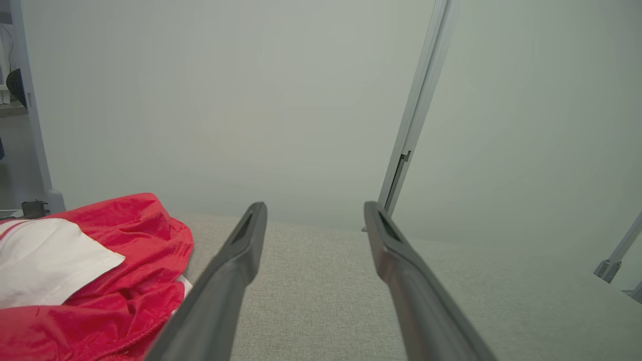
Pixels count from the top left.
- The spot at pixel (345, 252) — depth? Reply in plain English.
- That's 42.1 centimetres.
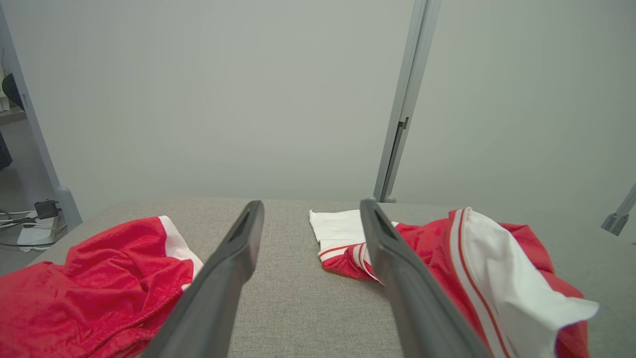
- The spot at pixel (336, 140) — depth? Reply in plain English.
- That's 71.9 centimetres.
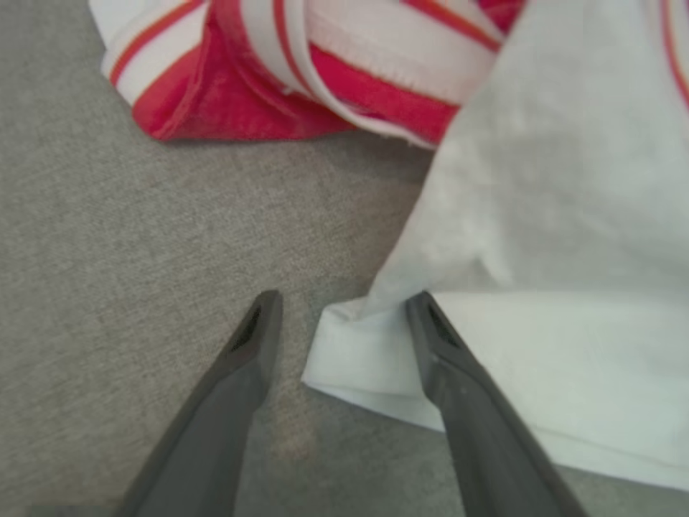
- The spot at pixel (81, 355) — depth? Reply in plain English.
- That's 9.4 centimetres.
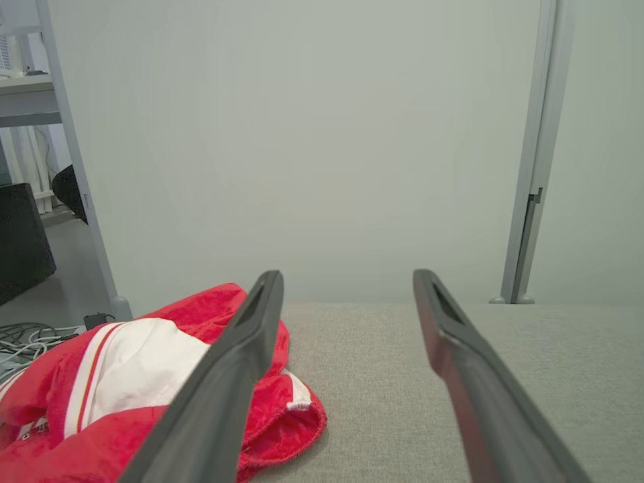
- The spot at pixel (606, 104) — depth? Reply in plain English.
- That's 61.0 centimetres.
